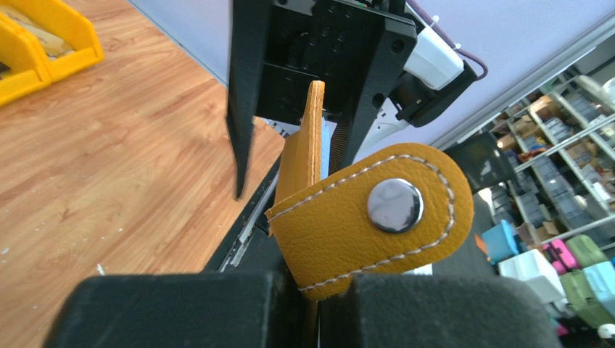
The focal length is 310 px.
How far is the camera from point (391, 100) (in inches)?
20.89

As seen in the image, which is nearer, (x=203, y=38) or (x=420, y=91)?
(x=420, y=91)

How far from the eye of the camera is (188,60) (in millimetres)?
800

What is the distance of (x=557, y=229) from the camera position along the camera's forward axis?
3.884 meters

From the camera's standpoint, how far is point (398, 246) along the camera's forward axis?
6.5 cm

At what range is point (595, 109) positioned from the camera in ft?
14.708

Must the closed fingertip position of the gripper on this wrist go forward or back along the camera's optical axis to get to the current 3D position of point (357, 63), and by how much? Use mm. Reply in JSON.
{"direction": "forward", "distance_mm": 52}

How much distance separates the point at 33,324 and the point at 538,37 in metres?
0.998

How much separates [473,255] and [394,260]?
398.5 cm

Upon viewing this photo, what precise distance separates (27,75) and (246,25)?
1.628ft

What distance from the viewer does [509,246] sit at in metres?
3.602

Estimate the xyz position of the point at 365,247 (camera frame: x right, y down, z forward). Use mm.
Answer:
(11, 15, 68)

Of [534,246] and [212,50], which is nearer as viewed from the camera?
[212,50]

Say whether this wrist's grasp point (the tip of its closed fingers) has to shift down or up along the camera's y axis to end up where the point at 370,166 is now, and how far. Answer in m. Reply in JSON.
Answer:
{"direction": "up", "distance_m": 0.021}

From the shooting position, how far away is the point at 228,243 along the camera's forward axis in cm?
58.0

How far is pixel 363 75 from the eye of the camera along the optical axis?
0.196 m

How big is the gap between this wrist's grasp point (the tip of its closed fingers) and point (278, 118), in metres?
0.115

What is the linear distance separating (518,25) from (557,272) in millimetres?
3792

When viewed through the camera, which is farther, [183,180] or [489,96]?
[489,96]

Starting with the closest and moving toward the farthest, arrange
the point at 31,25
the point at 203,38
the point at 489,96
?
1. the point at 31,25
2. the point at 489,96
3. the point at 203,38

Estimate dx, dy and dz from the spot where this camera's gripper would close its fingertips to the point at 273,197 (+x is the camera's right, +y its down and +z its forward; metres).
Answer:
(-0.091, 0.028, 0.573)

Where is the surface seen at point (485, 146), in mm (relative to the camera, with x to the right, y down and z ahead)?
(1469, -260, 2651)

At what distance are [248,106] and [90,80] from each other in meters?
0.565

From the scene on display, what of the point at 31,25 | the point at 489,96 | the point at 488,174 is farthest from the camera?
the point at 488,174

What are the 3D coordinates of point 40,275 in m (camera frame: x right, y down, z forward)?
(-0.337, 0.121, 0.383)

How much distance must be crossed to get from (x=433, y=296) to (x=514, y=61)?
2.846 feet

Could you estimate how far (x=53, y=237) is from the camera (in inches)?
16.21
